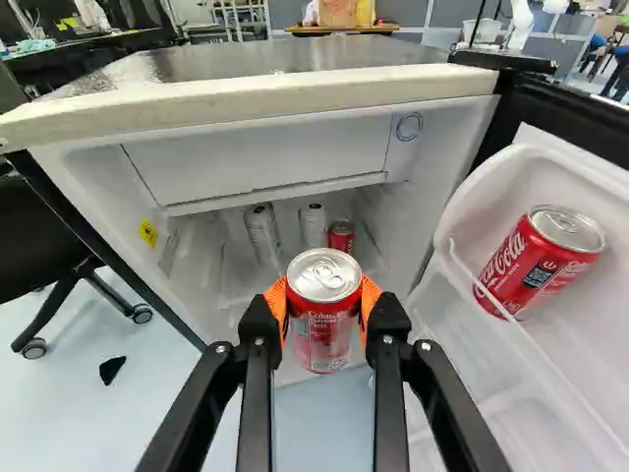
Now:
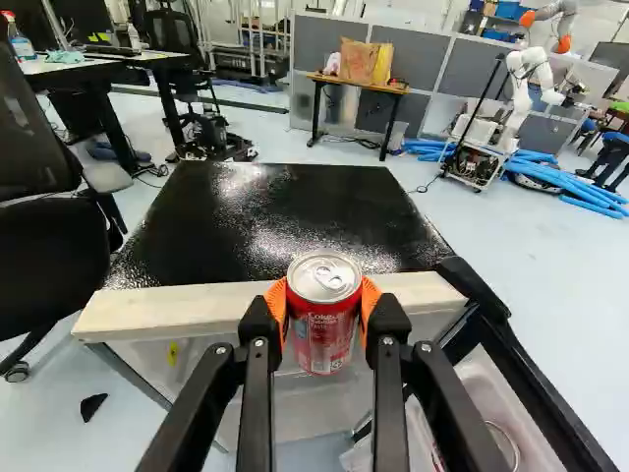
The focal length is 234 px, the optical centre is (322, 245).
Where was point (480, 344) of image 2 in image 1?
[522, 123]
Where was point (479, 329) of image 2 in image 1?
[518, 106]
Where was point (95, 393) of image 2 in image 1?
[113, 357]
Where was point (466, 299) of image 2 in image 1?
[495, 73]
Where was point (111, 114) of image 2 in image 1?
hidden
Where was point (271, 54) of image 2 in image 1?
[248, 26]
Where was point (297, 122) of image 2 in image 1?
hidden
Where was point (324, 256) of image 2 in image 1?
moved
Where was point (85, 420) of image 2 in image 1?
[106, 383]
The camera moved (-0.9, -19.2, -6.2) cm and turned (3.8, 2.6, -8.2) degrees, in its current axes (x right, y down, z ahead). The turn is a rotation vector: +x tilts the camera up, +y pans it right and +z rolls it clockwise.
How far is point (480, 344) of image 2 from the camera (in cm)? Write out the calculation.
Same point in image 1: (522, 123)
Lens distortion: small
With the camera's turn undone = (522, 123) rotated by (-3.8, -2.6, 8.2) degrees = (512, 173)
Disparity in y = 173 - 344 = -171 px
Pixels from centre = 173 - 245 = -72 px
Depth = (focal length * move down - pixels from centre * move ahead) / disparity = (234 * (-19.2) - (-72) * (-6.2)) / (-171) = (-4492.8 - 446.4) / (-171) = -4939.2 / (-171) = 28.9 cm
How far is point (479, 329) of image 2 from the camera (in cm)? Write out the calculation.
Same point in image 1: (518, 106)
Lens distortion: small
With the camera's turn undone = (518, 106) rotated by (-3.8, -2.6, 8.2) degrees = (510, 157)
Disparity in y = 157 - 329 = -172 px
Pixels from centre = 157 - 245 = -88 px
Depth = (focal length * move down - pixels from centre * move ahead) / disparity = (234 * (-19.2) - (-88) * (-6.2)) / (-172) = (-4492.8 - 545.6) / (-172) = -5038.4 / (-172) = 29.3 cm
